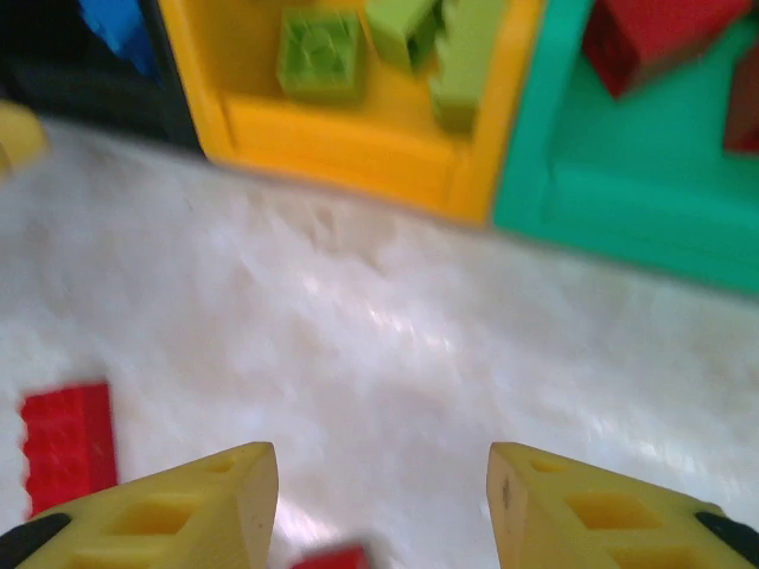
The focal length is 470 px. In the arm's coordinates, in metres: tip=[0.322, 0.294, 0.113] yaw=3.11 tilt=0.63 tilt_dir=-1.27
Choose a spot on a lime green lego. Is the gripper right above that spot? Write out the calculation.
Lime green lego: pixel (323, 52)
Going straight down, the gripper lands at: (440, 408)
Error right in the image ≈ -0.043 m
Error up in the image ≈ 0.152 m
Image right, in the arm's axes = (cos(yaw), sin(yaw)) = (cos(3.11), sin(3.11)) = (-1.000, 0.032)
Image up, in the arm's axes = (-sin(yaw), cos(yaw)) = (-0.032, -1.000)
Move = error right × image right + error up × image up = -0.043 × (-1.000, 0.032) + 0.152 × (-0.032, -1.000) = (0.038, -0.153) m
New position = tip + move = (0.322, 0.294) + (0.038, -0.153) = (0.360, 0.141) m
Distance to move = √(0.038² + (-0.153)²) = 0.158 m
Lined up (within 0.02 m)? 0.158 ≥ 0.02, so no
